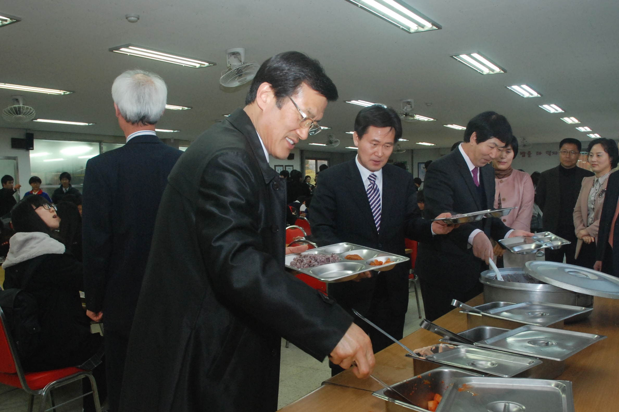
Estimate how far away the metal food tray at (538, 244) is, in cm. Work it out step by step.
Edges: (498, 241), (570, 243)
Real span ≈ 32.3 cm
Apparent span = sqrt((570 - 498)^2 + (243 - 241)^2) = 72 px
Focal length ≈ 470 px
Distance = focal length * real span / apparent span = 470 * 32.3 / 72 = 210.8 cm
